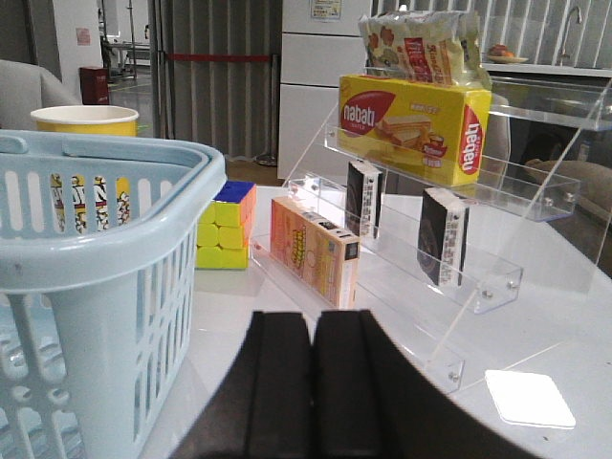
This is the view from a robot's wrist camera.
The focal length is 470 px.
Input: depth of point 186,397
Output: 379 millimeters.
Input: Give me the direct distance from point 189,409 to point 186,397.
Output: 14 millimeters.
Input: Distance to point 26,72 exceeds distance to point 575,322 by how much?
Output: 1123 millimeters.
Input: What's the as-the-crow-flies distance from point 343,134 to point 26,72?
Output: 1510 millimeters.
